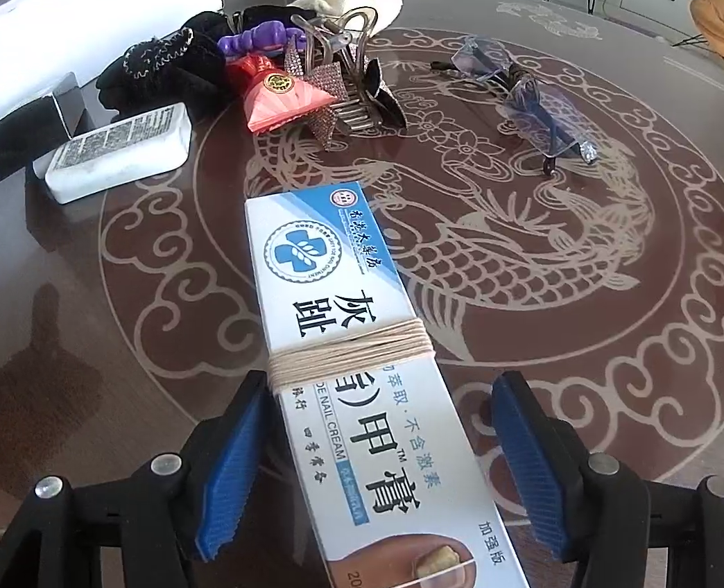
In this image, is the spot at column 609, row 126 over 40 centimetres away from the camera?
No.
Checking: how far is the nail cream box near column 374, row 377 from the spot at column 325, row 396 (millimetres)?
Approximately 13 millimetres.
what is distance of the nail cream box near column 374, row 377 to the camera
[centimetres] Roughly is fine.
Approximately 10 centimetres.
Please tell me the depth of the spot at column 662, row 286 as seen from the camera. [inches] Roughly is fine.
Approximately 6 inches.
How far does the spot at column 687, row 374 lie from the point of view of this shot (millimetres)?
Approximately 120 millimetres.
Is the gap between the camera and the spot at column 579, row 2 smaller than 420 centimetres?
Yes.
